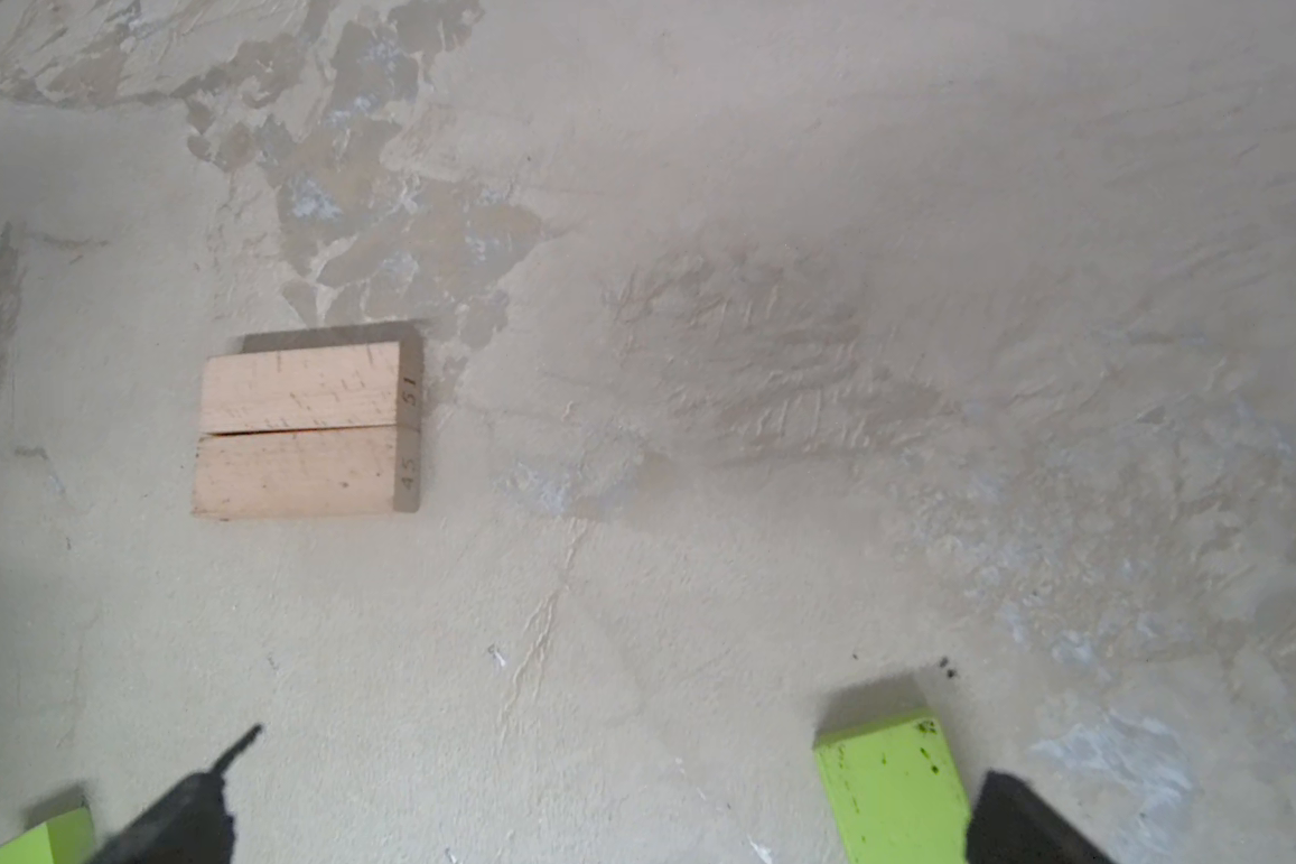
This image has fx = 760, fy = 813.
Q: To pick up the tan plank @ [347, 471], how wide is it across?
1. 3.8 centimetres
2. 2.5 centimetres
A: 2
